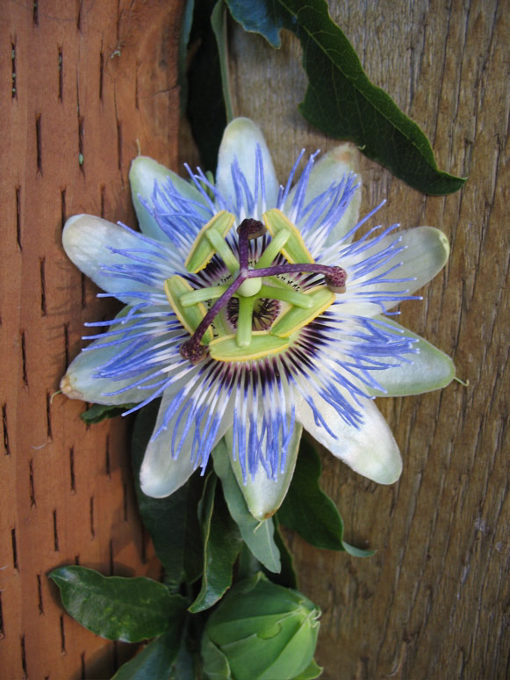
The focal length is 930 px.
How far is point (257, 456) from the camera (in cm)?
19.6
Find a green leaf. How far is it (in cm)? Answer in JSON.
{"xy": [168, 512], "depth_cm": 22.1}
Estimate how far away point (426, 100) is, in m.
0.199
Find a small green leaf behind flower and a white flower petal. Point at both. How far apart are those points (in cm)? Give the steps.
Small green leaf behind flower: pixel (118, 604), depth ≈ 21.4 cm
White flower petal: pixel (161, 452), depth ≈ 20.1 cm
Difference in the image plane ≈ 3.8 cm
Depth difference = 21.4 - 20.1 = 1.3 cm
Total distance = √(difference in the image plane² + depth difference²) = √(3.8² + 1.3²) = 4.0 cm
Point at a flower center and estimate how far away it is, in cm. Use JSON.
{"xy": [250, 291], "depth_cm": 19.2}
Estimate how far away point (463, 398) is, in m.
0.207
